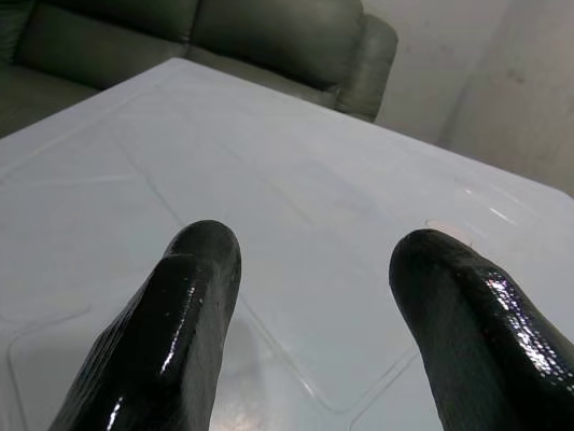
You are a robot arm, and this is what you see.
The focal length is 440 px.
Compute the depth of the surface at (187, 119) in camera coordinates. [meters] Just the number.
0.487
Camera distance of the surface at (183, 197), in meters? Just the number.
0.328
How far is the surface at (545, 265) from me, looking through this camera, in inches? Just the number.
18.1
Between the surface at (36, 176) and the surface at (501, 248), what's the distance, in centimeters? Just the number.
43.4
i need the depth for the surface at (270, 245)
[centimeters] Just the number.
31.0
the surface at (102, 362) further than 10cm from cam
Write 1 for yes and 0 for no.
0
